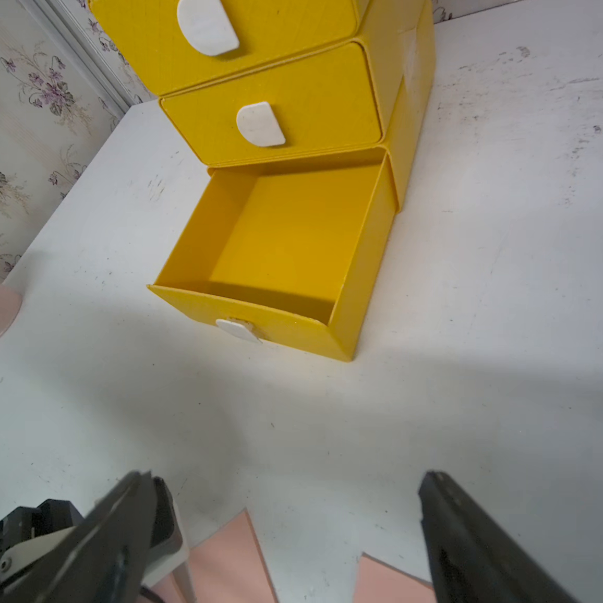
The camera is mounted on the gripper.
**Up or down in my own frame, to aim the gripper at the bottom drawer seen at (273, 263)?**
down

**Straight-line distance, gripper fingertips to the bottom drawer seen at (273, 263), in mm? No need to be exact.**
271

